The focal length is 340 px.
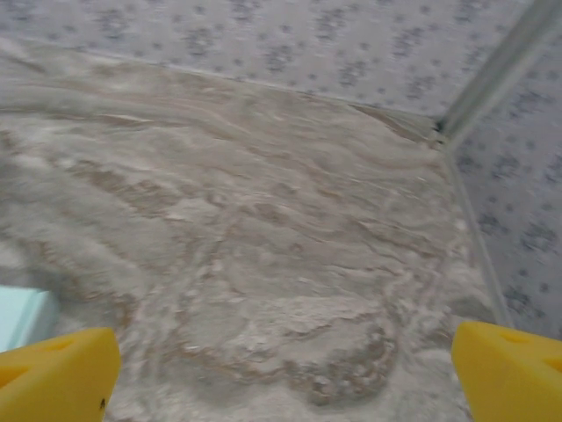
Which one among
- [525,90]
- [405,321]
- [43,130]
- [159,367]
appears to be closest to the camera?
[159,367]

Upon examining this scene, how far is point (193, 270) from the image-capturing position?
1.110 feet

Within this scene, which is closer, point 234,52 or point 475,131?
point 234,52

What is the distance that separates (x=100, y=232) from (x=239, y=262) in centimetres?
14.0

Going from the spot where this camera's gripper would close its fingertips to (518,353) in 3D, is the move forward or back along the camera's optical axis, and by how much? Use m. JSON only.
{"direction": "back", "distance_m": 0.022}

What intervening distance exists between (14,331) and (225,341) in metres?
0.16

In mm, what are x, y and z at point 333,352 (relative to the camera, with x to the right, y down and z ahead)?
(48, 134, 324)

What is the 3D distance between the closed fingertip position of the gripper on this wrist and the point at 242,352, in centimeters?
23.5

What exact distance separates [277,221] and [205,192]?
3.47 inches

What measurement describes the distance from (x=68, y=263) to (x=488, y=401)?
34.1 cm

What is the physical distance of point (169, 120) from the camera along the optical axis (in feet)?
1.44

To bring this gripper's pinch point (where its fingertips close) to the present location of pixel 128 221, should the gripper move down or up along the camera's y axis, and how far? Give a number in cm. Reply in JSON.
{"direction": "up", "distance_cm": 2.5}

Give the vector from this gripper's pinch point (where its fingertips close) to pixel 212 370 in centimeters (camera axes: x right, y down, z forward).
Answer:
(-6.1, 10.1, 20.0)

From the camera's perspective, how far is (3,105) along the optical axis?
0.39m

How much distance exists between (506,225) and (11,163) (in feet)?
2.00

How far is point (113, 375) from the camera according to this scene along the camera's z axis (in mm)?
93

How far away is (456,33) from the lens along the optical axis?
18.68 inches

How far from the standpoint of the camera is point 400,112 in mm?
559

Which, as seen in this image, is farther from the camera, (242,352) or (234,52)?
(234,52)

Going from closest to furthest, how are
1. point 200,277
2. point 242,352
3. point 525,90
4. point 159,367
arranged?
point 159,367 → point 242,352 → point 200,277 → point 525,90

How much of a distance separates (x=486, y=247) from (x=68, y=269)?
0.53m

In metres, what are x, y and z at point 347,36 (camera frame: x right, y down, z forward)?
(0.091, -0.245, 0.479)

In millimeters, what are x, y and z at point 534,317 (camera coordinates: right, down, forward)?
(305, 128, 410)

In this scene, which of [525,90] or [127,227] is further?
[525,90]

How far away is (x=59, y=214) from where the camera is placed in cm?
33.8

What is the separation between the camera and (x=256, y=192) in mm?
407

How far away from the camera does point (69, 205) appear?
1.136 ft
